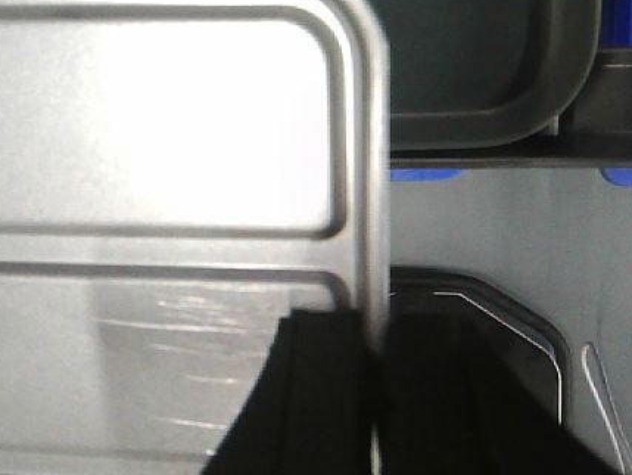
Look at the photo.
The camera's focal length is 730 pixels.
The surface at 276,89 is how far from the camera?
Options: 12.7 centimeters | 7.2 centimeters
12.7 centimeters
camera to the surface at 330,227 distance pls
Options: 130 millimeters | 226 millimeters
130 millimeters
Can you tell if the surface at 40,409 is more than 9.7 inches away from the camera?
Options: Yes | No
No
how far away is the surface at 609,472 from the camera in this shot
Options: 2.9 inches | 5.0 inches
2.9 inches
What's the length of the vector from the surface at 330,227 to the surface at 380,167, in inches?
0.6 inches
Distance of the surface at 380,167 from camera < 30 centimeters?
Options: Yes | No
Yes
